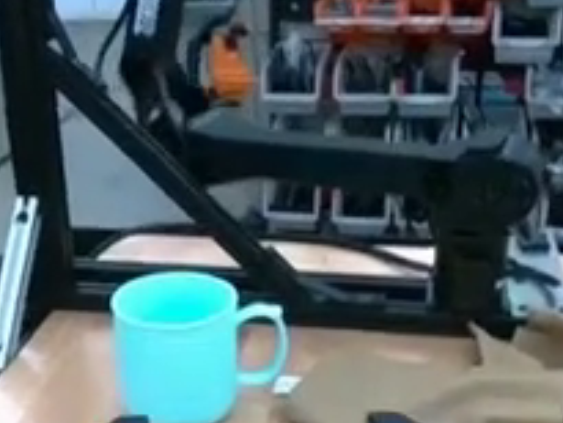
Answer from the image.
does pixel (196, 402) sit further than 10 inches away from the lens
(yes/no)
yes
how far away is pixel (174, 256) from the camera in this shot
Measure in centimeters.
86.9 centimeters
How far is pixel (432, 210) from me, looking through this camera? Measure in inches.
28.7 inches
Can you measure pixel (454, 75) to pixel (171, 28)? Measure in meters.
1.596 meters
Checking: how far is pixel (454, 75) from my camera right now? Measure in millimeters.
2256 millimeters
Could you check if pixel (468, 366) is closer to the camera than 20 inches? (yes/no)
no
